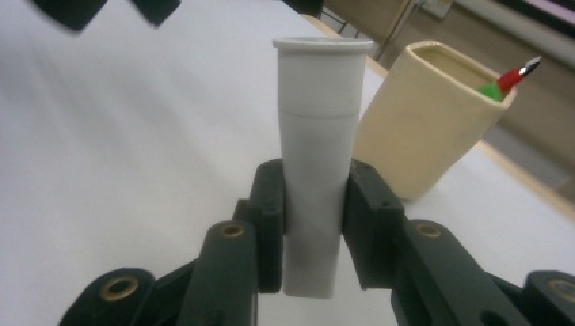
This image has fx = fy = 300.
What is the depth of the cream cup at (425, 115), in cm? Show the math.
Actual size ≈ 7.9 cm
Endpoints: (385, 81), (467, 151)
Size in the image = sqrt((467 - 385)^2 + (151 - 81)^2) = 108 px
Distance from the camera = focal length * actual size / size in the image = 300 * 7.9 / 108 = 21.9 cm
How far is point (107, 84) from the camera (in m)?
0.257
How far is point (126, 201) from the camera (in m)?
0.187
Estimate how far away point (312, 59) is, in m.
0.070
